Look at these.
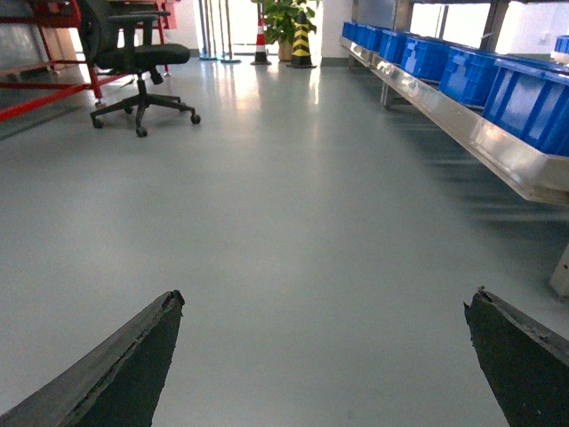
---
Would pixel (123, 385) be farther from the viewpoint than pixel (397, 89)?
No
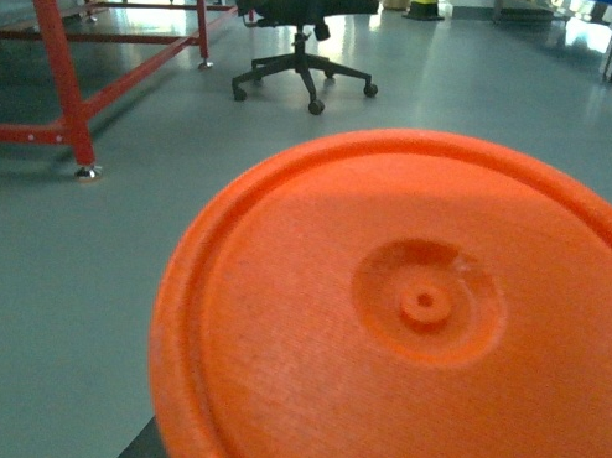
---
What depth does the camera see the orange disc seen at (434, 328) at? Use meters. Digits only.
0.07
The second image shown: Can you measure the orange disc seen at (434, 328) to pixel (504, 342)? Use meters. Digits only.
0.01
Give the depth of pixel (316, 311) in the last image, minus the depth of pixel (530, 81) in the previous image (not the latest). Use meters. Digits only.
-0.80
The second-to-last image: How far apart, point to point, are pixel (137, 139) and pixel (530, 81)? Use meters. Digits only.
1.84
